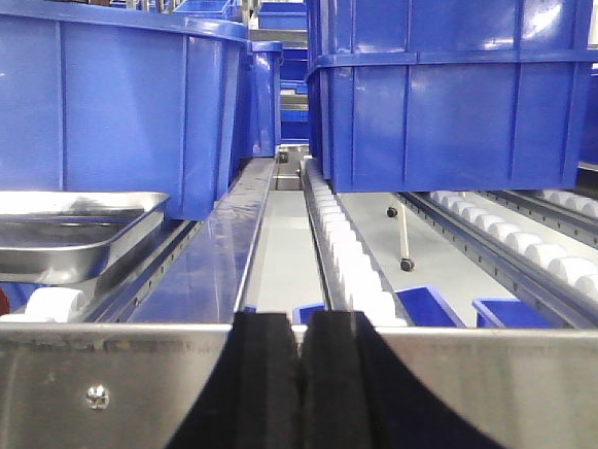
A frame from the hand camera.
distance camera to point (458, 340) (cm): 19.5
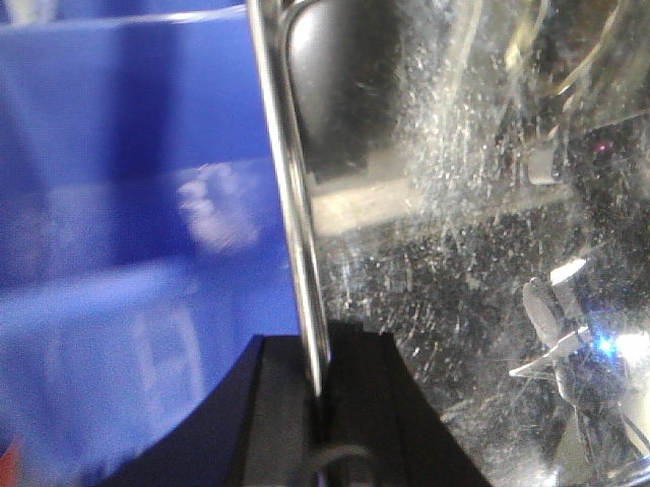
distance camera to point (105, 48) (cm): 44.3
